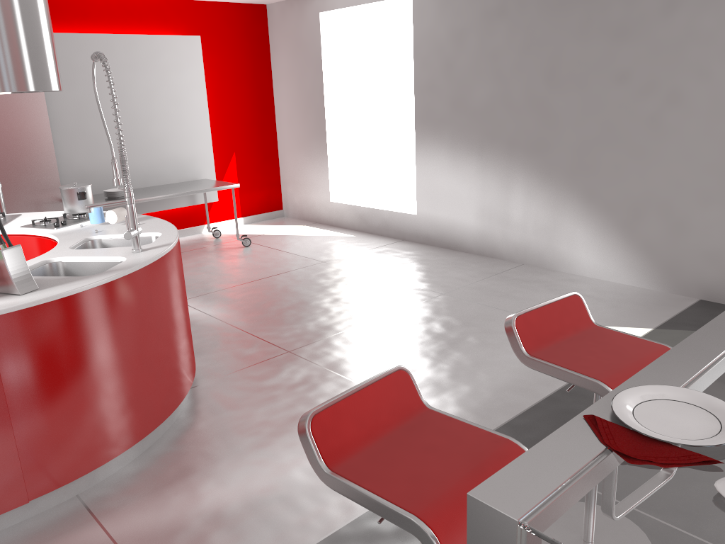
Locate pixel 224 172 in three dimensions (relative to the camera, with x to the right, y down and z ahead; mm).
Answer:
(-1668, -1205, 7606)

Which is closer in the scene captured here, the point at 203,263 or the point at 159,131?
the point at 203,263

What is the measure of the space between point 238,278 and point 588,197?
306 cm

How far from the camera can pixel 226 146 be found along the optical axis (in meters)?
7.56

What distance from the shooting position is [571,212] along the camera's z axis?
5195 millimetres

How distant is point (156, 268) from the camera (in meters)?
2.92

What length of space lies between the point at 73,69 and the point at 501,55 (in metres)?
3.99

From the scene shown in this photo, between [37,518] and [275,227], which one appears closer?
[37,518]

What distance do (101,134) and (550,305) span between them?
5.44 metres

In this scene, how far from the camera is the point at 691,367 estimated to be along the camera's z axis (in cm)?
131

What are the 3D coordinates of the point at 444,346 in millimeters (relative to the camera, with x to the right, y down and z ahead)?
(516, 471, 3962)

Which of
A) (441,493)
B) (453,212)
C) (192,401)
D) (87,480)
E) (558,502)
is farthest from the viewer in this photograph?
(453,212)

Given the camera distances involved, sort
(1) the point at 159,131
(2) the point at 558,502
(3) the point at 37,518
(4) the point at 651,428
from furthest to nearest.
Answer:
(1) the point at 159,131 → (3) the point at 37,518 → (4) the point at 651,428 → (2) the point at 558,502

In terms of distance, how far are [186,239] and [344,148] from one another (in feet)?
7.01

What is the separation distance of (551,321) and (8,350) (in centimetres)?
196

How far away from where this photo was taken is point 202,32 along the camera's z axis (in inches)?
279

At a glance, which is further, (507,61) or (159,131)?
(159,131)

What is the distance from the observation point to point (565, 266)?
535 cm

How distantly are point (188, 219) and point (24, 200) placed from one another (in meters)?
1.91

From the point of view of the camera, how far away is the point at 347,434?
5.05 feet

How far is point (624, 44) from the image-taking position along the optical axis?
4.58 meters

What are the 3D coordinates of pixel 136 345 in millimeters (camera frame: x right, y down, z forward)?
(-1004, 326, 2795)

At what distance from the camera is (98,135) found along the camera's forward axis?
6244mm
